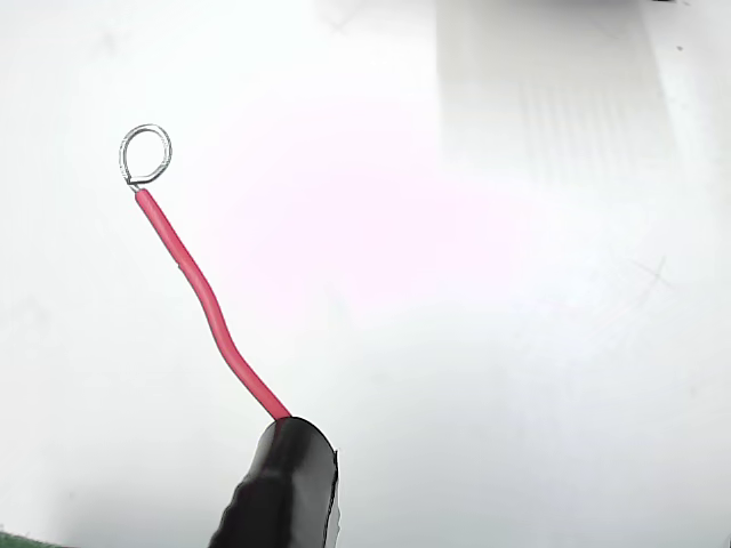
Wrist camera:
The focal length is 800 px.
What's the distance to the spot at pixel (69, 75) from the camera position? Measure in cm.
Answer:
33.0 centimetres
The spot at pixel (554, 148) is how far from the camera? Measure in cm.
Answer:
28.3 centimetres
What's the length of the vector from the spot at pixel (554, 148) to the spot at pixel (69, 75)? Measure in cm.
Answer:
22.2 centimetres
